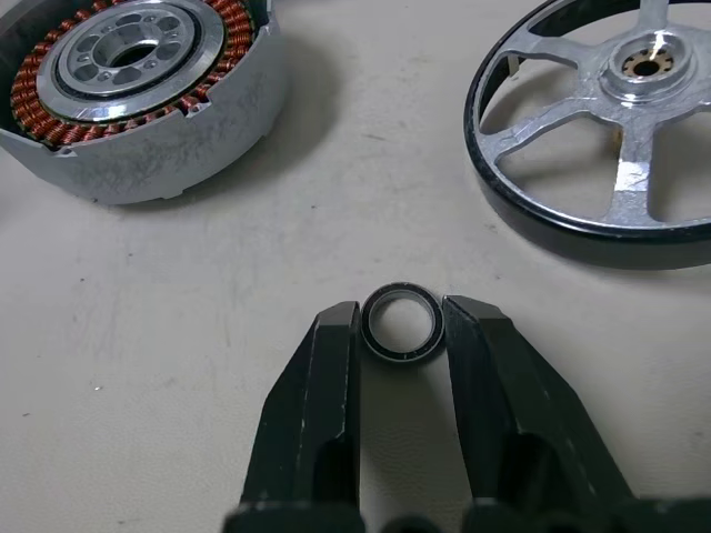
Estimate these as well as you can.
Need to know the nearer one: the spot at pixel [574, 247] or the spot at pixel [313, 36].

spot at pixel [574, 247]

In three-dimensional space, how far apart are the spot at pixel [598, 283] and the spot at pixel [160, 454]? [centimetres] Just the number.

11

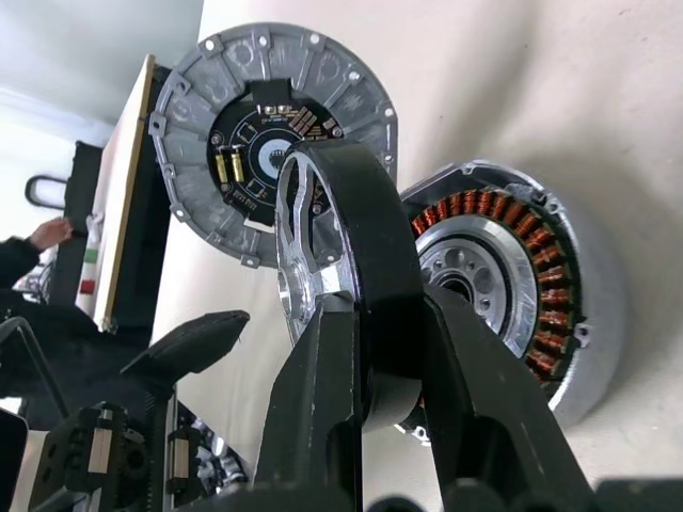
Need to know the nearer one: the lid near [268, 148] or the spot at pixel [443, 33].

lid near [268, 148]

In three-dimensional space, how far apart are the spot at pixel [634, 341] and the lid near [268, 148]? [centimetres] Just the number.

13

